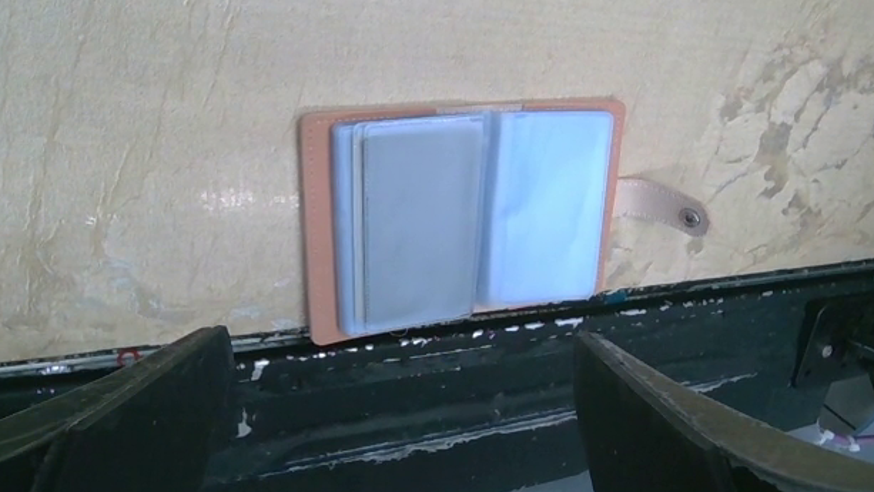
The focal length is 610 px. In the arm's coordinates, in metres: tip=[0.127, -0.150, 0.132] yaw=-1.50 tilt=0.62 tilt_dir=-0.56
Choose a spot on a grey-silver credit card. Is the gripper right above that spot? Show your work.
Grey-silver credit card: pixel (424, 223)
Where the gripper would land: (293, 202)
Error right in the picture ≈ 0.055 m
Error up in the picture ≈ -0.013 m
Picture right, in the arm's axes = (cos(yaw), sin(yaw)) = (cos(-1.50), sin(-1.50)) = (0.071, -0.997)
Picture up, in the arm's axes = (-sin(yaw), cos(yaw)) = (0.997, 0.071)
Move = error right × picture right + error up × picture up = 0.055 × (0.071, -0.997) + (-0.013) × (0.997, 0.071) = (-0.009, -0.056) m
Goal = tip + move = (0.127, -0.150) + (-0.009, -0.056) = (0.118, -0.206) m
Length of the move = √((-0.009)² + (-0.056)²) = 0.057 m
Lined up (within 0.02 m)? 0.057 ≥ 0.02, so no
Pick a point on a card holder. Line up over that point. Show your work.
Card holder: pixel (315, 223)
Where the gripper would land: (293, 202)
Error right in the picture ≈ 0.008 m
Error up in the picture ≈ -0.009 m
Picture right, in the arm's axes = (cos(yaw), sin(yaw)) = (cos(-1.50), sin(-1.50)) = (0.071, -0.997)
Picture up, in the arm's axes = (-sin(yaw), cos(yaw)) = (0.997, 0.071)
Move = error right × picture right + error up × picture up = 0.008 × (0.071, -0.997) + (-0.009) × (0.997, 0.071) = (-0.008, -0.009) m
Goal = tip + move = (0.127, -0.150) + (-0.008, -0.009) = (0.119, -0.159) m
Length of the move = √((-0.008)² + (-0.009)²) = 0.012 m
Lined up already (within 0.02 m)? 0.012 < 0.02, so yes
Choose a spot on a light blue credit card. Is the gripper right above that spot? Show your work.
Light blue credit card: pixel (548, 206)
Where the gripper would land: (293, 202)
Error right in the picture ≈ 0.120 m
Error up in the picture ≈ -0.013 m
Picture right, in the arm's axes = (cos(yaw), sin(yaw)) = (cos(-1.50), sin(-1.50)) = (0.071, -0.997)
Picture up, in the arm's axes = (-sin(yaw), cos(yaw)) = (0.997, 0.071)
Move = error right × picture right + error up × picture up = 0.120 × (0.071, -0.997) + (-0.013) × (0.997, 0.071) = (-0.004, -0.121) m
Goal = tip + move = (0.127, -0.150) + (-0.004, -0.121) = (0.123, -0.271) m
Length of the move = √((-0.004)² + (-0.121)²) = 0.121 m
Lined up (within 0.02 m)? 0.121 ≥ 0.02, so no
